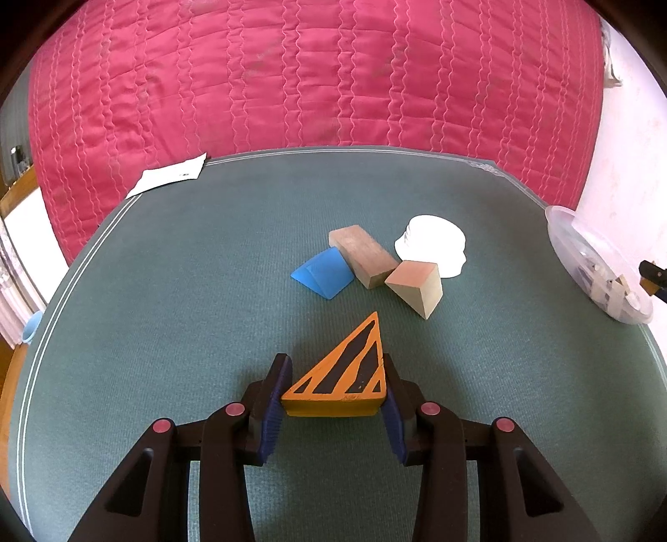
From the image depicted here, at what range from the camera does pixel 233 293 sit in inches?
6.90

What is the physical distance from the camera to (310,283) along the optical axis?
174 mm

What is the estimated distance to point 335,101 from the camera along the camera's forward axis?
1.248ft

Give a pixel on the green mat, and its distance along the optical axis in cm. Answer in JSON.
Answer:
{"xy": [167, 292], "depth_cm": 17.5}

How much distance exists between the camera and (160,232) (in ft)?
0.770

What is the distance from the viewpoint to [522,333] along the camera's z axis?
0.155m

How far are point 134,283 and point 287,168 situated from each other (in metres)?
0.266

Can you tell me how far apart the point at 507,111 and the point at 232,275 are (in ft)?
2.178

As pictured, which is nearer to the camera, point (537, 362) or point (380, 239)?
point (537, 362)

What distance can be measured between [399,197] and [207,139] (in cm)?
37.8

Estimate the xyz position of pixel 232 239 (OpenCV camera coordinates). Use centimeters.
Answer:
(-9.6, -5.0, 22.2)

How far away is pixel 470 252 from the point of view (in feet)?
0.718

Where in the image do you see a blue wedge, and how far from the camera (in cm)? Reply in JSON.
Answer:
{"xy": [323, 275], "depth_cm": 17.2}

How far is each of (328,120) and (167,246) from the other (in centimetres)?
36.9

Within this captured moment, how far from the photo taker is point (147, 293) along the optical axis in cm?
17.3

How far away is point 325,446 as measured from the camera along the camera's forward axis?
4.28 inches

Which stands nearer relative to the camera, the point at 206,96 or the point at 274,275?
the point at 274,275

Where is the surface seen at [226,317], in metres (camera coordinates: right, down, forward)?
(-0.073, 0.017, 0.161)

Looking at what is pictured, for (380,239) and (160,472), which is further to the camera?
(380,239)
